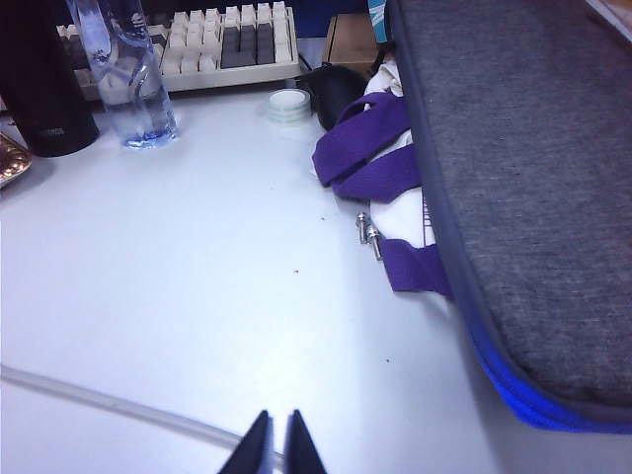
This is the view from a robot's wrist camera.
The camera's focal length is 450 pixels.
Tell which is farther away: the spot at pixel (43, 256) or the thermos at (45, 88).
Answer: the thermos at (45, 88)
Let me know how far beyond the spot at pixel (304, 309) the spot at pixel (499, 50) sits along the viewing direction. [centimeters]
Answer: 6.0 cm
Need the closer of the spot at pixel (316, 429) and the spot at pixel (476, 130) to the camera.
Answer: the spot at pixel (316, 429)
